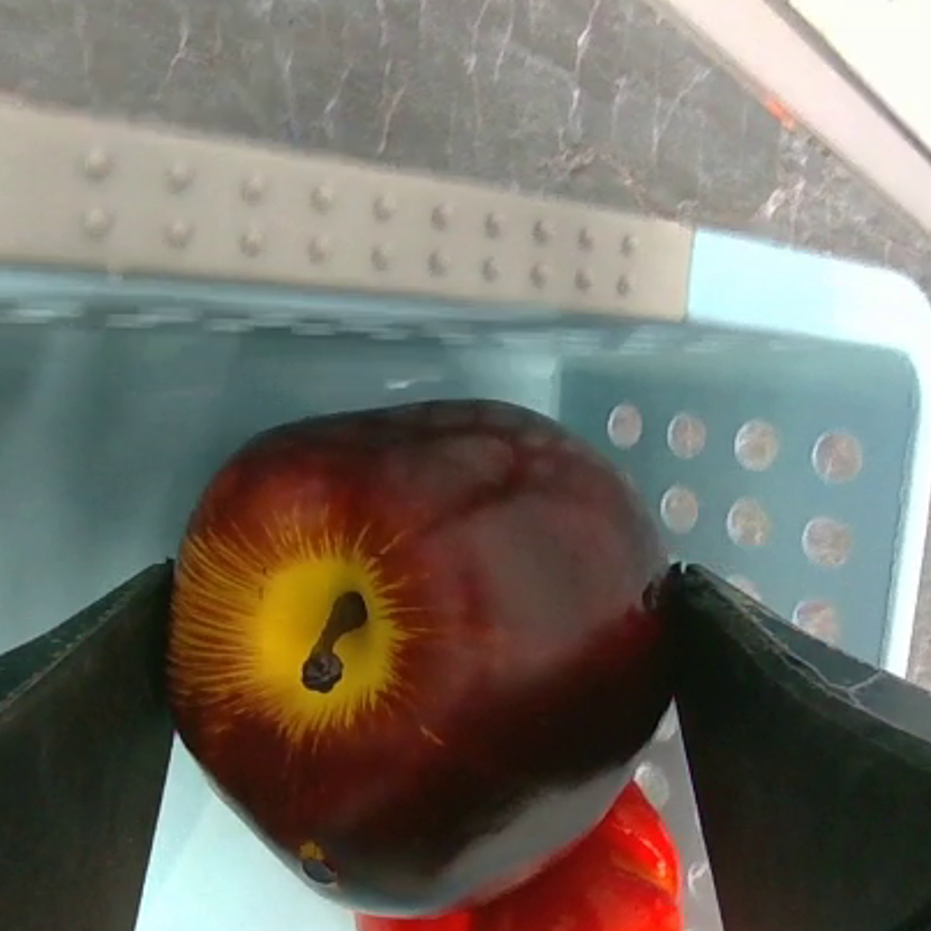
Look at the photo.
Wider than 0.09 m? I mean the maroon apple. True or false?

False.

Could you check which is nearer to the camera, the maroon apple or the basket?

The basket.

